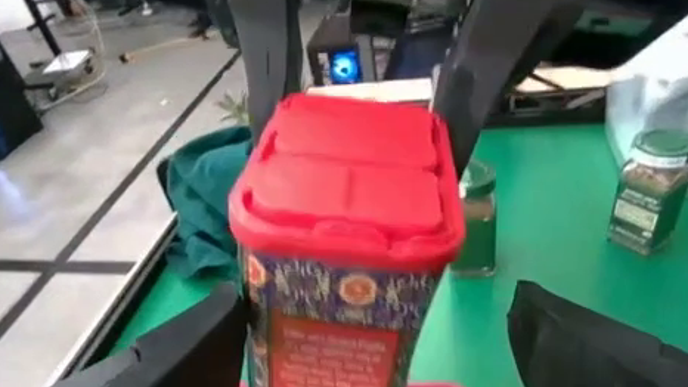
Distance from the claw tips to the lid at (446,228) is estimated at 3 centimeters.
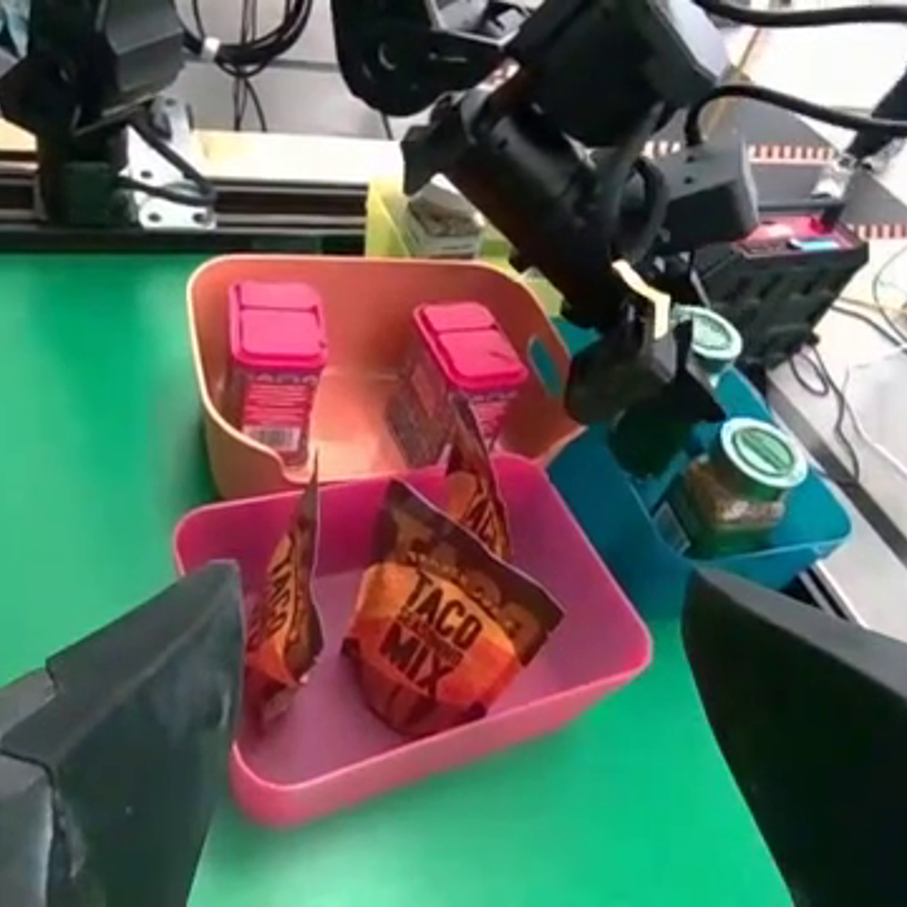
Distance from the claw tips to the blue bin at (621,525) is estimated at 33 centimeters.
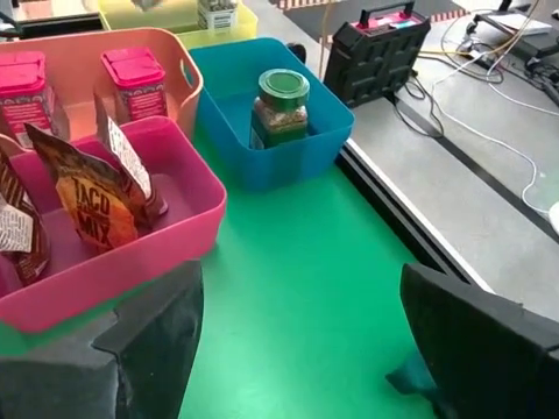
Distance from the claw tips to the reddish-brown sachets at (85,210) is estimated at 22 centimeters.
